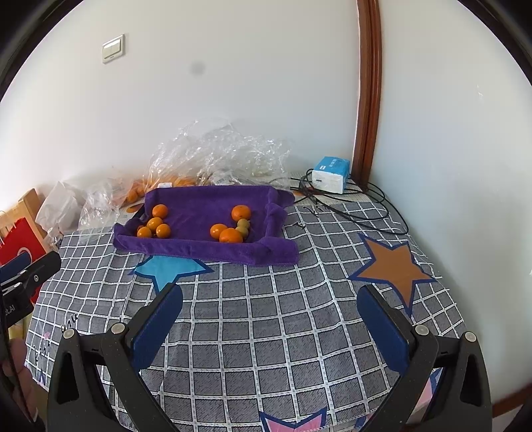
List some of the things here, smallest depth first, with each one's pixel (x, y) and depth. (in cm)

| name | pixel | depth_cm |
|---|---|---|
| checkered tablecloth | [291, 343] | 23.6 |
| orange fruit | [229, 235] | 35.6 |
| orange fruit | [143, 231] | 37.5 |
| orange fruit | [215, 230] | 38.3 |
| orange fruit | [163, 231] | 38.5 |
| orange fruit | [154, 222] | 40.1 |
| orange fruit | [238, 212] | 42.2 |
| orange fruit | [161, 211] | 43.7 |
| clear plastic bag | [105, 198] | 44.7 |
| purple towel | [193, 210] | 47.5 |
| blue tissue pack | [331, 174] | 51.4 |
| black cable | [305, 187] | 52.9 |
| clear plastic bag | [210, 151] | 55.5 |

